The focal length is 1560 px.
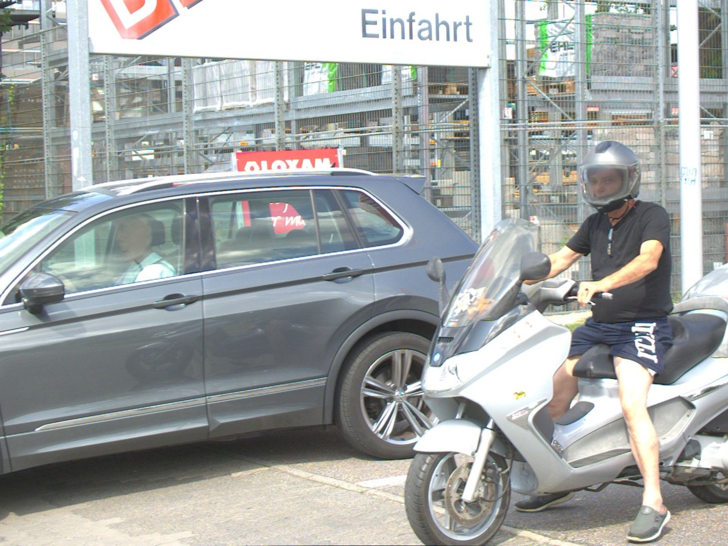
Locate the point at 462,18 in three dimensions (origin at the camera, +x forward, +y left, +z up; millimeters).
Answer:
(14268, -905, 2310)

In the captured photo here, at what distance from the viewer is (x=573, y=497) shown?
710cm

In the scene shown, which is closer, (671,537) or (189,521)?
(671,537)

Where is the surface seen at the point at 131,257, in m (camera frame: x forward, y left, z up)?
(9.43, 1.41, 0.09)

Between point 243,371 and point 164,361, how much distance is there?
1.40 feet

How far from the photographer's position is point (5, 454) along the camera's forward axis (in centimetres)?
787

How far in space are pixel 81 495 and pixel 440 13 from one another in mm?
7199

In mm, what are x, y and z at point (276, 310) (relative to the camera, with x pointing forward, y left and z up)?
(8168, 459, -199)

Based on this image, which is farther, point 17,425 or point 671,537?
point 17,425

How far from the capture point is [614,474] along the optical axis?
6.52 m

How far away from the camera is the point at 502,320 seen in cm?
630

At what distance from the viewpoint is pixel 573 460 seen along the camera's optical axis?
643 cm

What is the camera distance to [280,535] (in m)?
6.97

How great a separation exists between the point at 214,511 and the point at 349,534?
0.91 m

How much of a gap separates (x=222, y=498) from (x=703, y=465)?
242 centimetres

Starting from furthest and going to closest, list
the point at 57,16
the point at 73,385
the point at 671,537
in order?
the point at 57,16 → the point at 73,385 → the point at 671,537

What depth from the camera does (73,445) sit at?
25.4 feet

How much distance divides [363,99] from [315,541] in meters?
11.6

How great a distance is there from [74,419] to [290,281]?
1.36 metres

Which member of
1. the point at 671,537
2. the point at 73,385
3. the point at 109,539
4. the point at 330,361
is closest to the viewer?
the point at 671,537

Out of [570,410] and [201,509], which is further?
[201,509]

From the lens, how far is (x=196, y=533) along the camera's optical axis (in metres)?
7.13

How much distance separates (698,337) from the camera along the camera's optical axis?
6.69m
